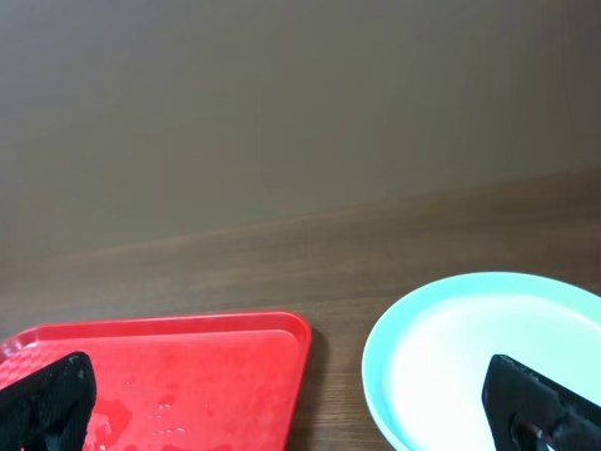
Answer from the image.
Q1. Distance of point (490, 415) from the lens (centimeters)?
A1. 9.4 cm

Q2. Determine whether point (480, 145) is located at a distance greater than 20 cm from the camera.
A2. yes

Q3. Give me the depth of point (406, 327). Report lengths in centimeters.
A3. 33.7 cm

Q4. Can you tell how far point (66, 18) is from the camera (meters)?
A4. 0.564 m

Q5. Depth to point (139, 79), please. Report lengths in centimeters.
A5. 58.9 cm

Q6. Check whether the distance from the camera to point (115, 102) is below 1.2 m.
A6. yes

